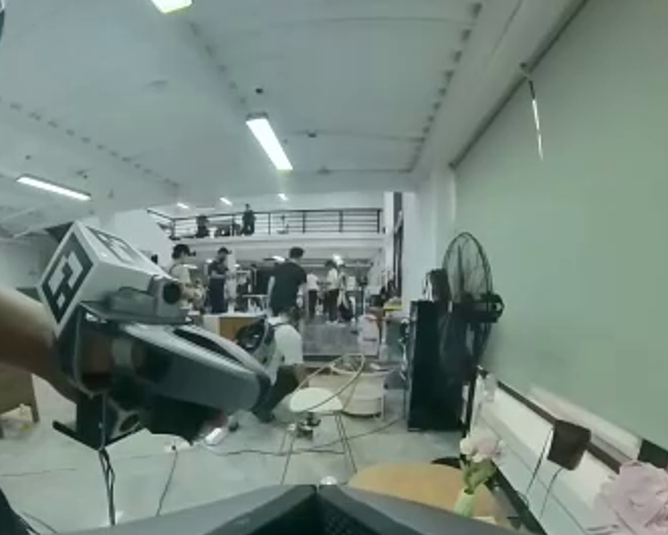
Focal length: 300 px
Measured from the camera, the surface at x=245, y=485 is 1.44 metres away.
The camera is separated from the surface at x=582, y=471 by 0.95 metres.
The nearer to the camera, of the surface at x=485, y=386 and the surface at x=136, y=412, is the surface at x=136, y=412.
